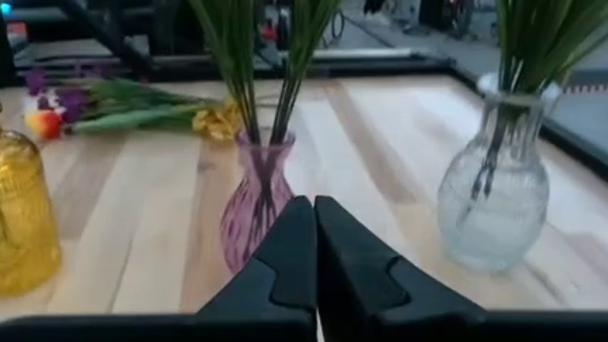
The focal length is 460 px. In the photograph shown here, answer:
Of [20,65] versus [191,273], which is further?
[20,65]

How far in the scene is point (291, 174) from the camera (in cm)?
47.1

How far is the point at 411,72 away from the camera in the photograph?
0.798m

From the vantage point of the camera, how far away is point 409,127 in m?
0.592

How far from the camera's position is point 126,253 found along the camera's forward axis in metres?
0.352

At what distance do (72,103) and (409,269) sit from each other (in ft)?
1.860

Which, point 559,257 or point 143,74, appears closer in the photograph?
point 559,257

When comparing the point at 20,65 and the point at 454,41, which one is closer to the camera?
the point at 20,65

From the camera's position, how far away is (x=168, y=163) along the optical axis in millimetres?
483

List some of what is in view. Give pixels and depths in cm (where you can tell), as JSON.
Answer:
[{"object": "purple vase", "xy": [260, 216], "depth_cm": 29.8}, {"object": "clear vase", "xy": [495, 195]}]

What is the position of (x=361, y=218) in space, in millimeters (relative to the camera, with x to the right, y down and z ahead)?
(49, 41, 409)

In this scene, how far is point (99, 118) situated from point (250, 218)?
1.097 feet

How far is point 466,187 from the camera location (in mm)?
348

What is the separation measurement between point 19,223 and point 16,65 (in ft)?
1.868

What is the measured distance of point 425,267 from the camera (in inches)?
13.96

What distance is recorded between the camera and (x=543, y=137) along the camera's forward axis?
0.575m

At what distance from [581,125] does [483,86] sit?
306.8 centimetres

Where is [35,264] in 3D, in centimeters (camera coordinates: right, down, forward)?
(-18.8, 6.6, 30.9)
